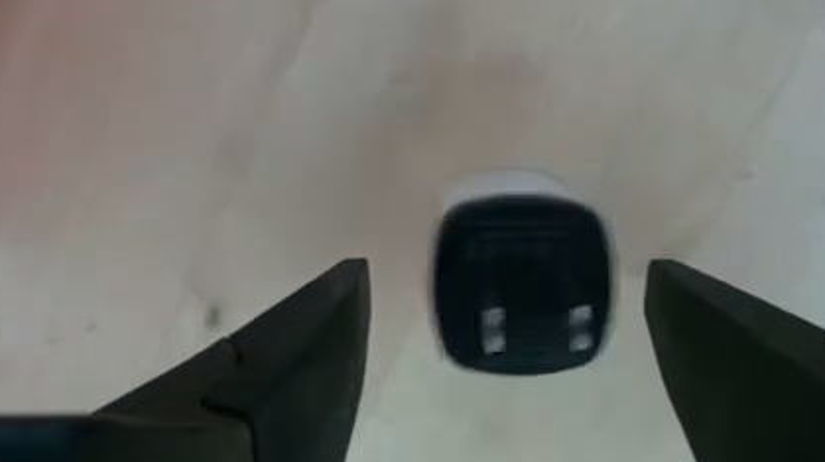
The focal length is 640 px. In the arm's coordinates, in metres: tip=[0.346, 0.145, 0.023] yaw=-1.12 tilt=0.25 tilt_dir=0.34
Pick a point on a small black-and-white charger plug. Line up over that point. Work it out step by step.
Small black-and-white charger plug: at (524, 288)
Spot straight below the gripper: (507, 280)
Offset right in the image ≈ 0.003 m
Offset up in the image ≈ -0.001 m
Image right, in the arm's axes = (cos(yaw), sin(yaw)) = (cos(-1.12), sin(-1.12)) = (0.436, -0.900)
Image up, in the arm's axes = (-sin(yaw), cos(yaw)) = (0.900, 0.436)
Move = offset right · image right + offset up · image up = 0.003 · (0.436, -0.900) + (-0.001) · (0.900, 0.436) = (0.000, -0.003) m
Goal = tip + move = (0.346, 0.145) + (0.000, -0.003) = (0.346, 0.142) m
Length of the move = √(0.000² + (-0.003)²) = 0.003 m
Lined up already (within 0.02 m)? 0.003 < 0.02, so yes
